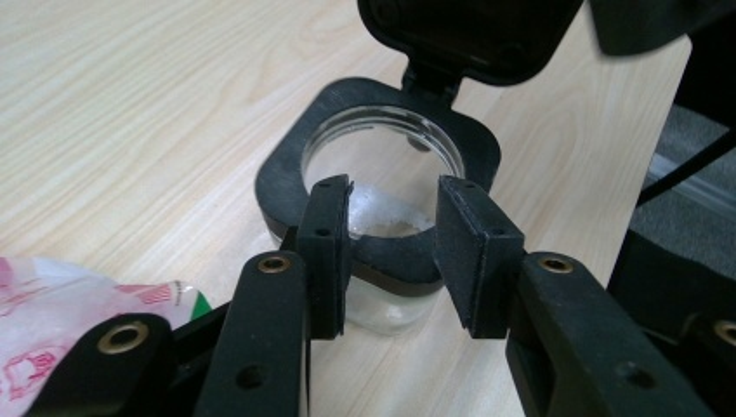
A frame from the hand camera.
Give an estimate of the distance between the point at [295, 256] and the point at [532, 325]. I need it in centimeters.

4.7cm.

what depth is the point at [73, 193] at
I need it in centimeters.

21.0cm.

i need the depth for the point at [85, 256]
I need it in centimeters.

19.2cm.

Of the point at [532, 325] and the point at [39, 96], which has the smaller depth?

The point at [532, 325].

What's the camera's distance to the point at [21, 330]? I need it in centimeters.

12.0cm.

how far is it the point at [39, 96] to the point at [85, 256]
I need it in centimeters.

13.1cm.

